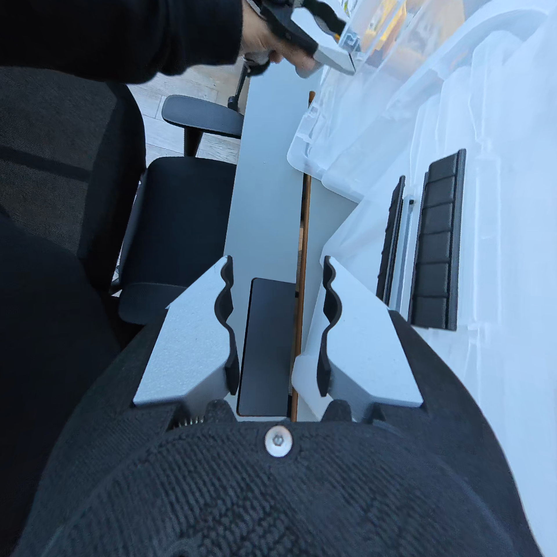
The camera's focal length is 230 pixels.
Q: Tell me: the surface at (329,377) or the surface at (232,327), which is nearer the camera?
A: The surface at (329,377)
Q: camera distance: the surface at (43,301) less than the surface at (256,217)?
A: Yep
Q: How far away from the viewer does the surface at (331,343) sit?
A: Around 7.7 centimetres
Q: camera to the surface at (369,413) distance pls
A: Around 6.4 centimetres
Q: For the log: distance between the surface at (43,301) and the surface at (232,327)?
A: Around 26.6 centimetres
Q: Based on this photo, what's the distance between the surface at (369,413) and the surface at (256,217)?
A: Around 48.2 centimetres
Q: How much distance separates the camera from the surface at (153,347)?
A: Around 7.5 centimetres
